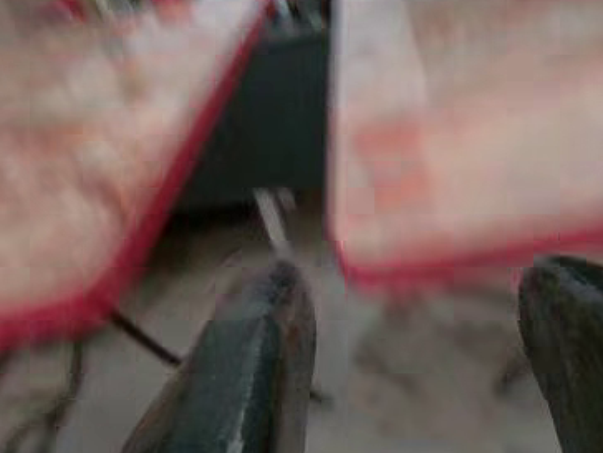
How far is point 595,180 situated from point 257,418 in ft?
0.831

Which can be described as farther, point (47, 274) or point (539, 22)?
point (539, 22)

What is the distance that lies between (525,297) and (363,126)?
29.6 cm

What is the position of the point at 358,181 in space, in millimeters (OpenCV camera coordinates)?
(28, -22, 326)

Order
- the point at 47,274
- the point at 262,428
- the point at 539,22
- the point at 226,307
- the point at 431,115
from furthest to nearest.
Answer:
the point at 539,22
the point at 431,115
the point at 47,274
the point at 226,307
the point at 262,428

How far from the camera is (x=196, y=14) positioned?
2.812 feet

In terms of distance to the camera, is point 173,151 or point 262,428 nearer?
point 262,428

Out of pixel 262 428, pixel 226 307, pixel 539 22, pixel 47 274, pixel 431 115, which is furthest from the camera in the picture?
pixel 539 22

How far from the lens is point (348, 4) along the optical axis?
2.369 ft

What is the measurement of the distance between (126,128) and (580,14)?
1.137 ft

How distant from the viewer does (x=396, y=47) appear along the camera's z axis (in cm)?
51.9

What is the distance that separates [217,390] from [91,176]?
14.82 inches

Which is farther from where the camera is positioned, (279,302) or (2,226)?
(2,226)

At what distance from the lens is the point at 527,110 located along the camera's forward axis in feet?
1.158

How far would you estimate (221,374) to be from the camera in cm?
6.8

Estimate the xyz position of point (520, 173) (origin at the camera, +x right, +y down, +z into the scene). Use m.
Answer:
(0.099, -0.024, 0.295)

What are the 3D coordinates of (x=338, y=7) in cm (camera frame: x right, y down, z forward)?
(4.0, -23.5, 71.7)

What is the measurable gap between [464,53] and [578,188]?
0.218 m

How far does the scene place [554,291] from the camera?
0.086 meters

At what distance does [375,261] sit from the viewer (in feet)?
0.868

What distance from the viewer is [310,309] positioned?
0.320 feet

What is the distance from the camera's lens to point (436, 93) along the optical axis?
404mm

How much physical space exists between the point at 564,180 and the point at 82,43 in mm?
708
